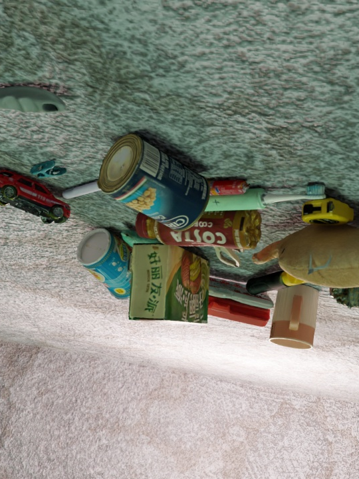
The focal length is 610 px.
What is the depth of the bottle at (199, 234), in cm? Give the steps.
Edge pixels: (135, 230), (261, 230)
Actual size ≈ 17.3 cm
Size in the image = 261 - 135 = 126 px
Distance from the camera = focal length * actual size / size in the image = 610 * 17.3 / 126 = 83.8 cm
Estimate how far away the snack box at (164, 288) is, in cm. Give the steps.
Edge pixels: (131, 284), (208, 284)
Actual size ≈ 12.5 cm
Size in the image = 208 - 131 = 77 px
Distance from the camera = focal length * actual size / size in the image = 610 * 12.5 / 77 = 99.0 cm
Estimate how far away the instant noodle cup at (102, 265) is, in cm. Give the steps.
Edge pixels: (79, 243), (130, 293)
Actual size ≈ 12.3 cm
Size in the image = sqrt((130 - 79)^2 + (293 - 243)^2) = 71 px
Distance from the camera = focal length * actual size / size in the image = 610 * 12.3 / 71 = 105.7 cm
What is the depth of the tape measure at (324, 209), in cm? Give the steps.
Edge pixels: (301, 210), (353, 210)
Actual size ≈ 6.3 cm
Size in the image = 353 - 301 = 52 px
Distance from the camera = focal length * actual size / size in the image = 610 * 6.3 / 52 = 73.9 cm
